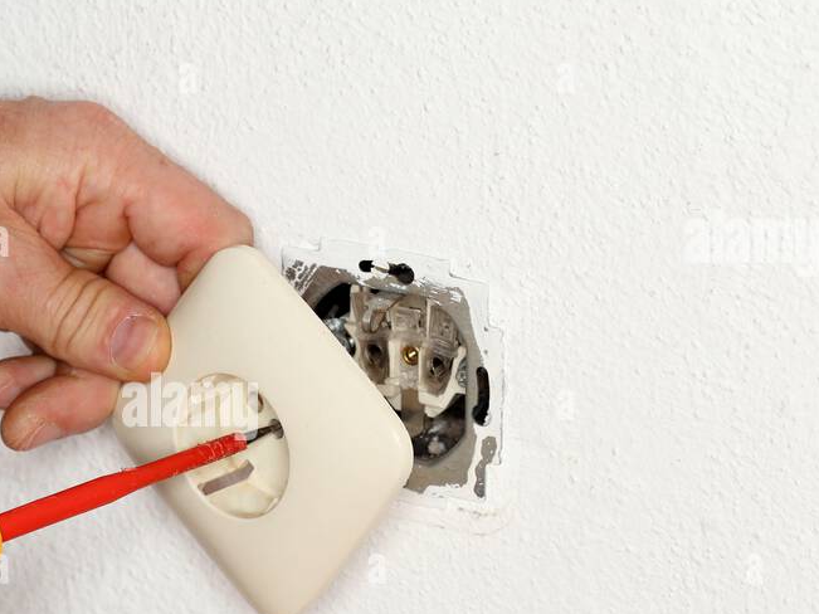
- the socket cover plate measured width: 0.069 m.
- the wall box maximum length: 0.085 m.
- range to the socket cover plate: 0.555 m.
